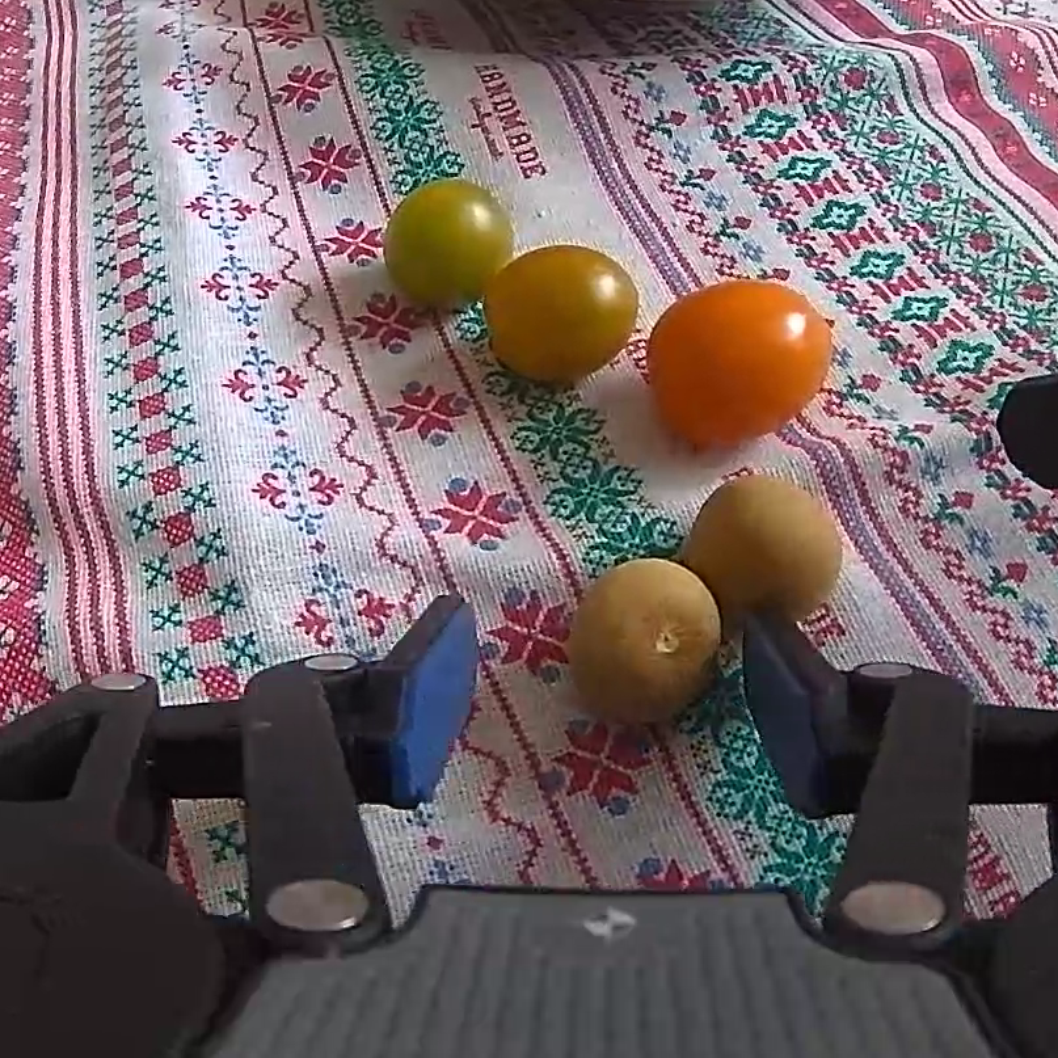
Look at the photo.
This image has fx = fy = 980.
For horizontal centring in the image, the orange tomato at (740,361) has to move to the left.
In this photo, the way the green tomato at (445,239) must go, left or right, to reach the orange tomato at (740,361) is right.
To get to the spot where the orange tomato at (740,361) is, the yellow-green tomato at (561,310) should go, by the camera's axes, 35 mm to the right, 11 mm down and 10 mm back.
